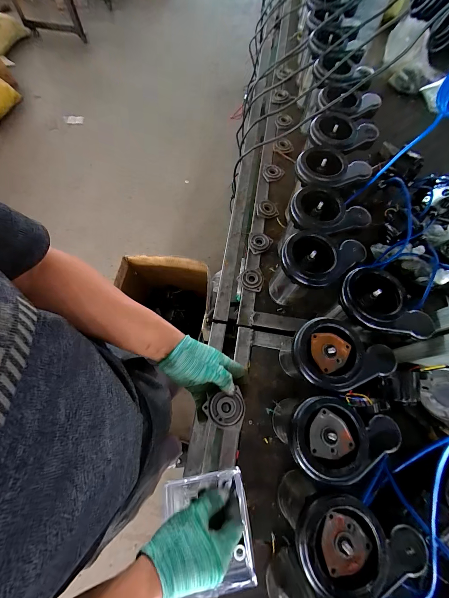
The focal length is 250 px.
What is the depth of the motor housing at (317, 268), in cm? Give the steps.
Edges: (268, 292), (364, 246)
Real size ≈ 24.6 cm
Size in the image = √((364 - 268)² + (292 - 246)²) = 106 px
Depth = focal length × real size / size in the image = 250 × 24.6 / 106 = 58.0 cm
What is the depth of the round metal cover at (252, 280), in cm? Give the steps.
Edges: (238, 280), (263, 280)
Real size ≈ 6.6 cm
Size in the image = 263 - 238 = 25 px
Depth = focal length × real size / size in the image = 250 × 6.6 / 25 = 66.0 cm
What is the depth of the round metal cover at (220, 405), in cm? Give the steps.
Edges: (203, 412), (244, 401)
Real size ≈ 7.0 cm
Size in the image = √((244 - 203)² + (412 - 401)²) = 42 px
Depth = focal length × real size / size in the image = 250 × 7.0 / 42 = 41.7 cm
